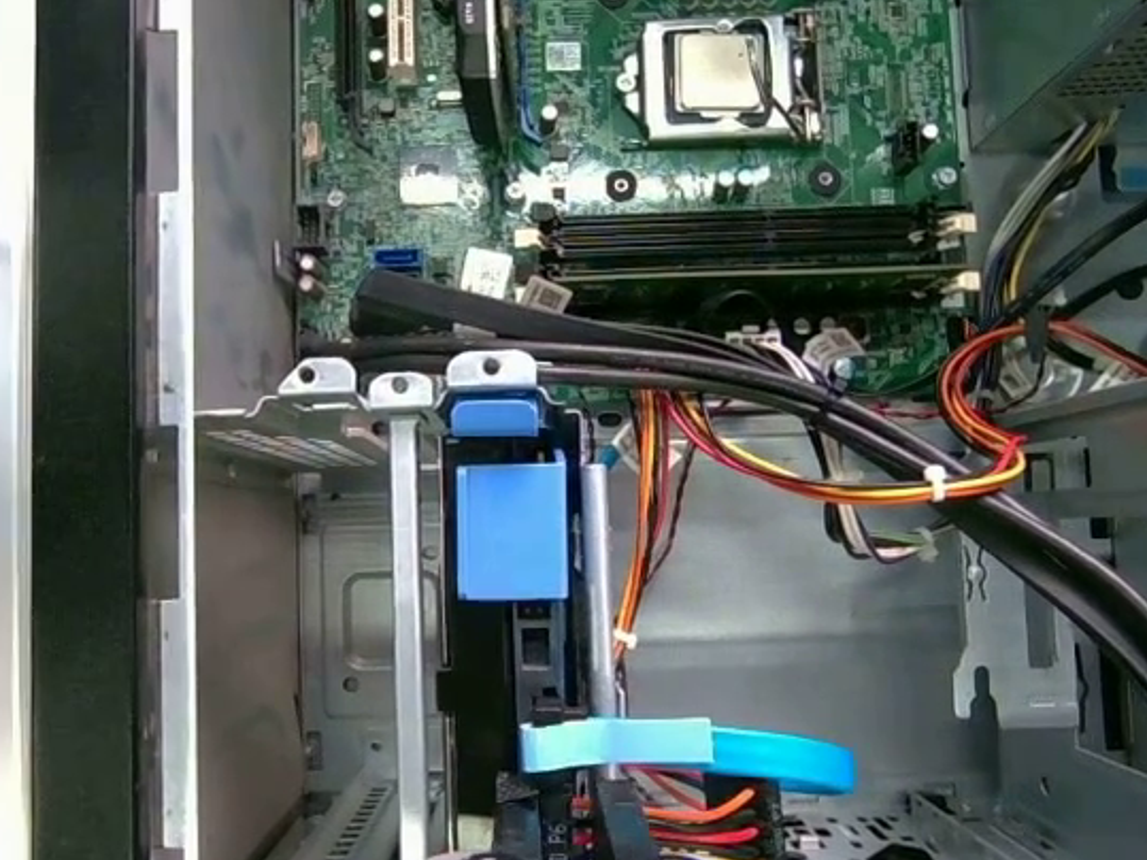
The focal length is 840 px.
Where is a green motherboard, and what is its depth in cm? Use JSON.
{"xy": [396, 177], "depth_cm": 31.1}
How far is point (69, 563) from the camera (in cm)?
14.6
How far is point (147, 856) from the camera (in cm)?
14.7
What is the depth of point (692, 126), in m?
0.305
